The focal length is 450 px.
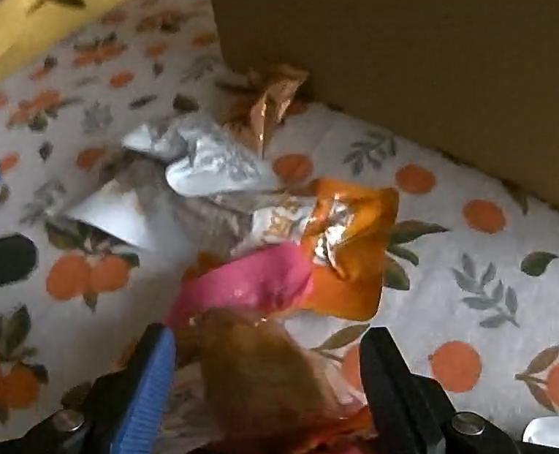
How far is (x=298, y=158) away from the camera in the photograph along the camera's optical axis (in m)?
0.227

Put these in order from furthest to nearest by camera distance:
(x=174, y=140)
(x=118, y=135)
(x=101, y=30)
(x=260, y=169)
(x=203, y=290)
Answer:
(x=101, y=30) > (x=118, y=135) > (x=260, y=169) > (x=174, y=140) > (x=203, y=290)

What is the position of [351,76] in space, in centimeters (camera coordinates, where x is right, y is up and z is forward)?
(3.8, 7.8, 22.2)

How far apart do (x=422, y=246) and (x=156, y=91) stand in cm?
19.6

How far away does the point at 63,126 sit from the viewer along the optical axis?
0.872 ft

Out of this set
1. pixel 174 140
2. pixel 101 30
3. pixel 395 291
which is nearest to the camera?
pixel 395 291

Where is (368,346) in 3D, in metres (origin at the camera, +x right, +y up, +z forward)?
(0.022, -0.030, 0.108)

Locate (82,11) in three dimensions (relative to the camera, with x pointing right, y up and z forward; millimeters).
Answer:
(-272, 300, 532)

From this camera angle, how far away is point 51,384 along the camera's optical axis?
158 mm

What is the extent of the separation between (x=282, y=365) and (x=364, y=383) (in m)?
0.025

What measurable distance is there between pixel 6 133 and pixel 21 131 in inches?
0.57

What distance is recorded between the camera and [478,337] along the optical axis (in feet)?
0.521

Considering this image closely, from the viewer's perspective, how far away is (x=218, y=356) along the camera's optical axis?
12.8cm

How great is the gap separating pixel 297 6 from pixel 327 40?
0.024 metres

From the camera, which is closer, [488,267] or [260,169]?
[488,267]

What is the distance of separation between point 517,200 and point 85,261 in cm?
20.9

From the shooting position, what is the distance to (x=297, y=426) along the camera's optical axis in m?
0.108

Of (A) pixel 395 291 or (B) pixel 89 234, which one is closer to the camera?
(A) pixel 395 291

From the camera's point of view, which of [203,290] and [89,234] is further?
[89,234]

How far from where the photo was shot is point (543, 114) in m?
0.164

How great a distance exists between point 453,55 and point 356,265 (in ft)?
0.326

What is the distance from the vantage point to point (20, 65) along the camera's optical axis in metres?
0.489

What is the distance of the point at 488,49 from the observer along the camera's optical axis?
16.1 cm
